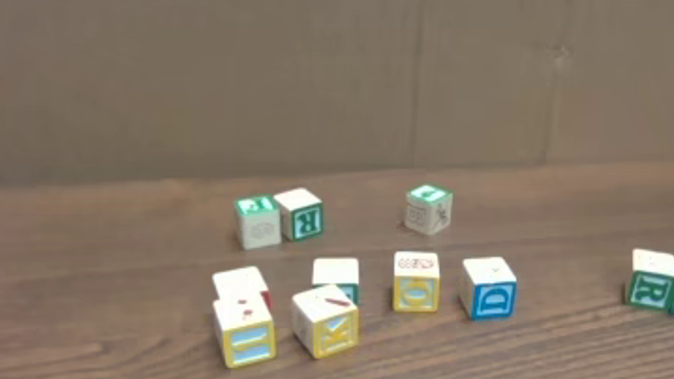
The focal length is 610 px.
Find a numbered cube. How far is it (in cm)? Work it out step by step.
Position in the image: (323, 308)
Opposite edges: (295, 331), (357, 310)
Size in pixels = √((357 − 295)² + (331 − 310)²) = 65 px
Physical size ≈ 4.1 cm
Depth = focal length × physical size / size in pixels = 610 × 4.1 / 65 = 38.5 cm
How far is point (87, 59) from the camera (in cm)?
55.2
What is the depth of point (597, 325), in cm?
41.7
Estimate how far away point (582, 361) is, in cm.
38.3
